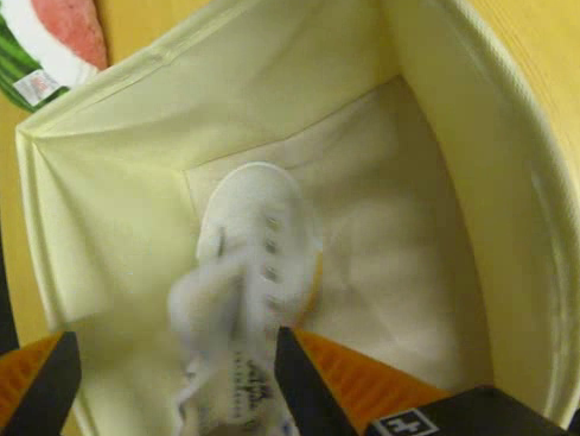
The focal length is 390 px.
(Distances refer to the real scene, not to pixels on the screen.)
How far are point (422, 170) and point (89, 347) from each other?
236mm

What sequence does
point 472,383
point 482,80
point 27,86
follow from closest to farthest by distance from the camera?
point 482,80
point 472,383
point 27,86

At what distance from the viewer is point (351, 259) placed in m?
0.276

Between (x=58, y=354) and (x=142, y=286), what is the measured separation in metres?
0.095

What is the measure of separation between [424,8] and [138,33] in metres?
0.337

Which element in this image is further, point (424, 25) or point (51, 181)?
point (51, 181)

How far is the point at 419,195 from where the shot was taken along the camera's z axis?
10.16 inches

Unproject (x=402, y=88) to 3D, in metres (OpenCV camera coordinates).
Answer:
(0.085, -0.101, 0.257)

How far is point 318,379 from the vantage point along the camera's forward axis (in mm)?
118

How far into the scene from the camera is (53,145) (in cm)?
17.6

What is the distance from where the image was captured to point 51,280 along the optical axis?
155 millimetres

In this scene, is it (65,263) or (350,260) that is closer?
(65,263)

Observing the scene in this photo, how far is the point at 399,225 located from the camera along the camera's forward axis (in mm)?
264

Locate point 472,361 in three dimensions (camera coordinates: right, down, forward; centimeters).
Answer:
(14.1, 11.9, 24.4)

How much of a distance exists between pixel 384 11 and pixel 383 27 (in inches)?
0.69

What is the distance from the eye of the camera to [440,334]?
253 millimetres

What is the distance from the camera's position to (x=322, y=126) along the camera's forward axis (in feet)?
0.912

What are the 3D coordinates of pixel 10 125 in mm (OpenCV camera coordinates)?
(-387, -148, 428)

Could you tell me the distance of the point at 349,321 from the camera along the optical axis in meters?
0.277

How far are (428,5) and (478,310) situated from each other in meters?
0.217

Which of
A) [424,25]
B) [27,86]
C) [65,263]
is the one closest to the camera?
[424,25]

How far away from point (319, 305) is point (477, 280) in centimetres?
11.7

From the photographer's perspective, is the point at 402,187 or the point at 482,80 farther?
the point at 402,187
